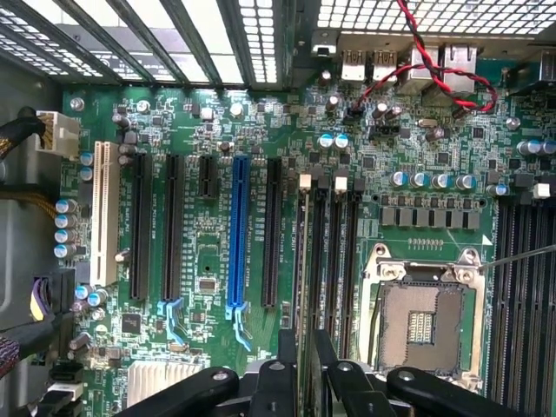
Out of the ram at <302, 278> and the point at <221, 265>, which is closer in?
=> The ram at <302, 278>.
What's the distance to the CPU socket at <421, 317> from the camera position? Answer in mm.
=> About 212 mm.
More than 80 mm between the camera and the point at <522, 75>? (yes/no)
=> Yes.
